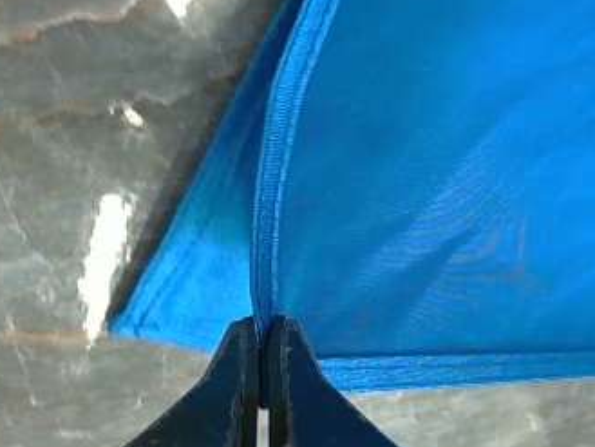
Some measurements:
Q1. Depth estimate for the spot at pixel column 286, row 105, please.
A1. 15.4 centimeters.

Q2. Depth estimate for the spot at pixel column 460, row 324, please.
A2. 24.4 centimeters.

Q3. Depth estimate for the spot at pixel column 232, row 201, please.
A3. 17.2 centimeters.

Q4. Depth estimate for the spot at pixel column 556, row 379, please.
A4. 29.1 centimeters.

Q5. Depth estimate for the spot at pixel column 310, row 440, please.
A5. 8.5 centimeters.

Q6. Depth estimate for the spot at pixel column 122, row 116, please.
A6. 14.8 centimeters.

